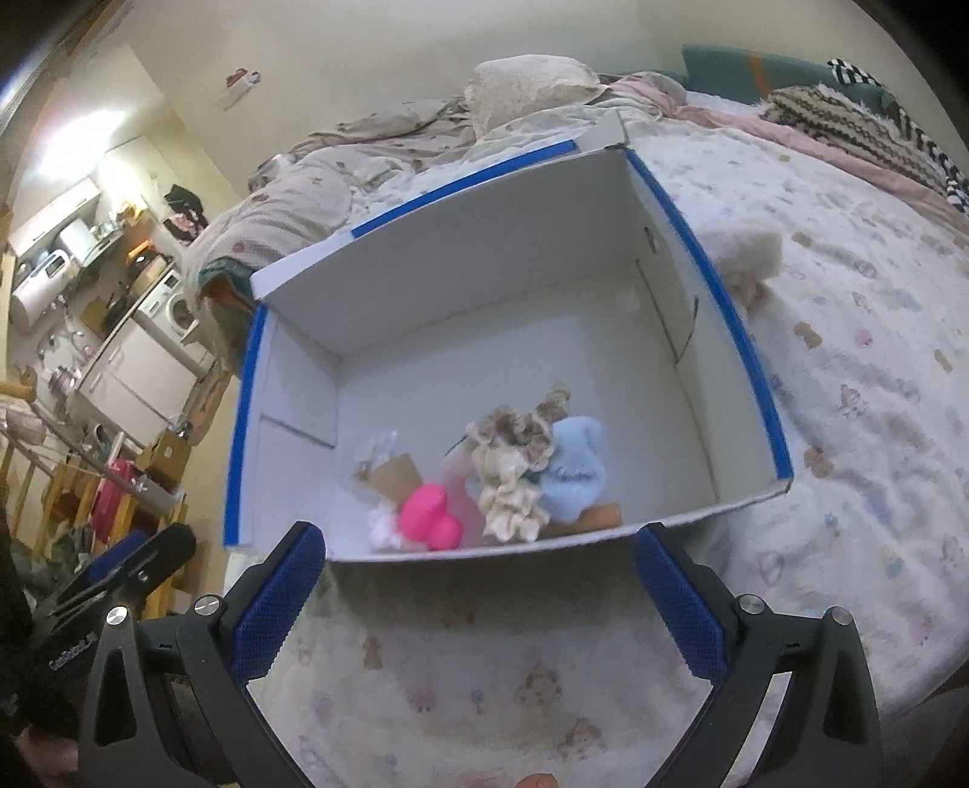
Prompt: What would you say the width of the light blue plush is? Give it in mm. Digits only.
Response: 37

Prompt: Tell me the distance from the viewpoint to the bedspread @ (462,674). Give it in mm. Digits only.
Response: 208

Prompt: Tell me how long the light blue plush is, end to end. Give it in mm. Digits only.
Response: 63

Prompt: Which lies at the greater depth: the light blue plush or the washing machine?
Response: washing machine

